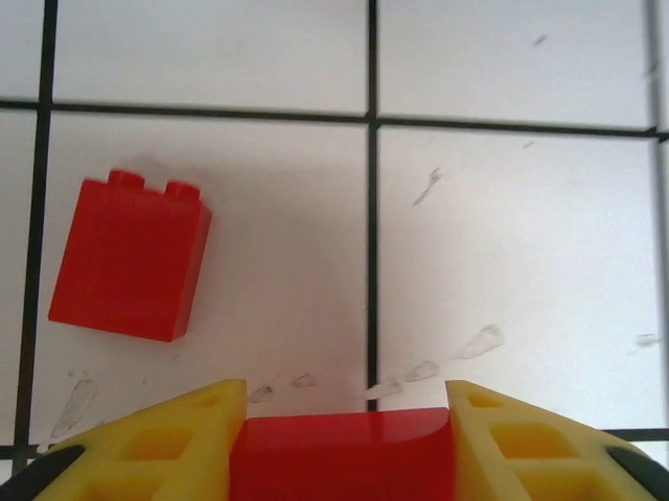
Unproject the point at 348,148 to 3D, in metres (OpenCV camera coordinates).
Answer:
(0.005, -0.033, 0.131)

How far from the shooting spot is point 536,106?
138 mm

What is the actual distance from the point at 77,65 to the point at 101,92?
1.1 centimetres

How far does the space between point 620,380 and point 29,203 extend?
0.191 meters

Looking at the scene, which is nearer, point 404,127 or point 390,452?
point 390,452

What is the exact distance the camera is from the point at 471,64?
137 mm

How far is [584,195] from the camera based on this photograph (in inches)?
5.39

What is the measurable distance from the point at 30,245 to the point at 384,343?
0.108 metres

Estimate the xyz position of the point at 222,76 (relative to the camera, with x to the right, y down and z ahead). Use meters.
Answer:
(-0.035, -0.055, 0.129)

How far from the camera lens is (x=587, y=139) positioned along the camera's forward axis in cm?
13.9

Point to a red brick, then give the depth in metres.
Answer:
(341, 454), 0.084 metres

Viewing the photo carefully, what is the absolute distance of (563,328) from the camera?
0.435 ft

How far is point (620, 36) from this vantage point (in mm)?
143

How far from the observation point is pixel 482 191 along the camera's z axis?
13.4 cm

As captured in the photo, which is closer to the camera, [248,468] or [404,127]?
[248,468]

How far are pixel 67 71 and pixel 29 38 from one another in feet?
0.049

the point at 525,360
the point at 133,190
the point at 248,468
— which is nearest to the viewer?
the point at 248,468

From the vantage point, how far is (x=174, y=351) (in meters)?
0.121
